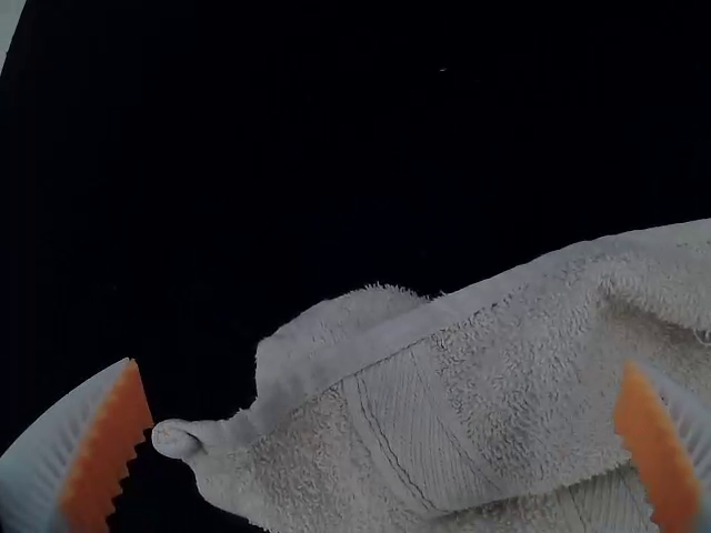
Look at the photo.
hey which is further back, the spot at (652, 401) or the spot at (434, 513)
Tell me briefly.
The spot at (434, 513) sits farther back.
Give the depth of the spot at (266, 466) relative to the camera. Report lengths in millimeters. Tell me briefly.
Depth: 153 mm.
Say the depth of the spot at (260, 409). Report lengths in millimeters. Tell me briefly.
I'd estimate 156 mm.
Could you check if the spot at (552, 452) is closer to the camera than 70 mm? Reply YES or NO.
NO.
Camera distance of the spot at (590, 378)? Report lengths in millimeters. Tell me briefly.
It's 151 mm away.
